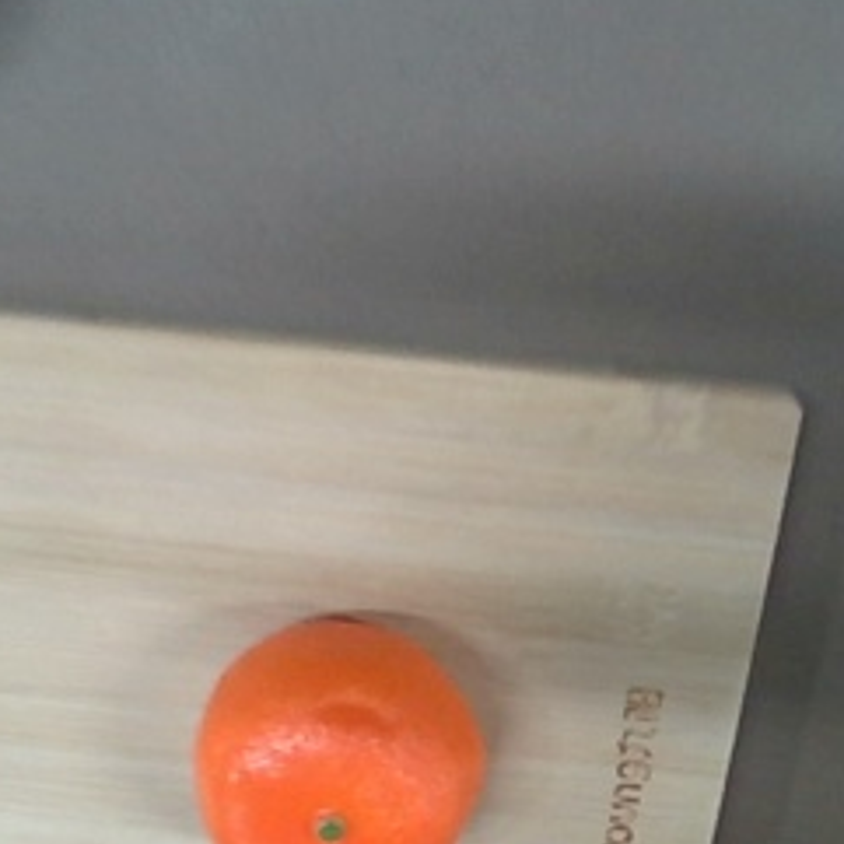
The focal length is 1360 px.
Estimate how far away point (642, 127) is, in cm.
33.6
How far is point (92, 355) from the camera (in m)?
0.354
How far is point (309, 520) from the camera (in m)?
0.366
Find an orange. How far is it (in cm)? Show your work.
Position in the image: (341, 751)
Edges: (208, 701), (465, 829)
Apparent size = √((465 - 208)² + (829 - 701)²) = 287 px
True size ≈ 7.2 cm
Distance from the camera = focal length · true size / apparent size = 1360 · 7.2 / 287 = 34.1 cm
